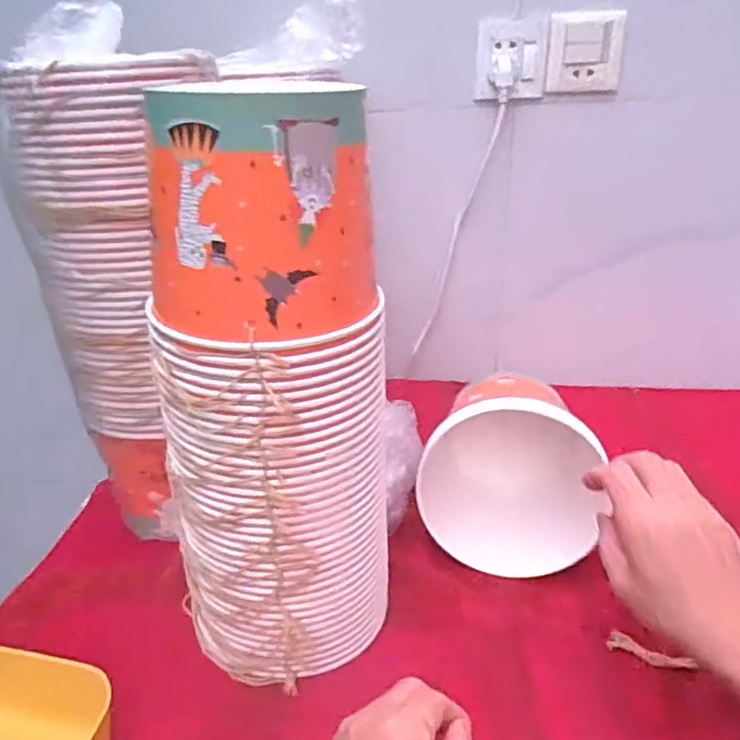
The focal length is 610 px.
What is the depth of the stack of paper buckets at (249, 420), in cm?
41.7
